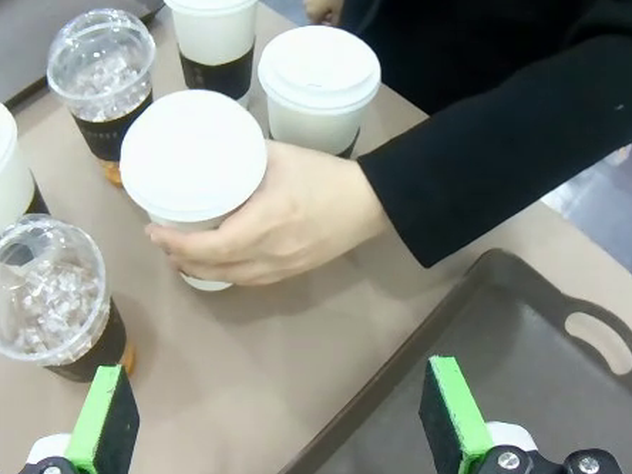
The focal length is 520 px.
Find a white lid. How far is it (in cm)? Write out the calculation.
Position in the image: (195, 151)
Opposite edges: (143, 207), (243, 107)
Apparent size = √((243 - 143)² + (207 - 107)²) = 141 px
Real size ≈ 8.9 cm
Depth = focal length · real size / apparent size = 520 · 8.9 / 141 = 32.8 cm
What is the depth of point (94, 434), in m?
0.091
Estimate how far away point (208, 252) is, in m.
0.321
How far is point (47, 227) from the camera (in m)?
0.280
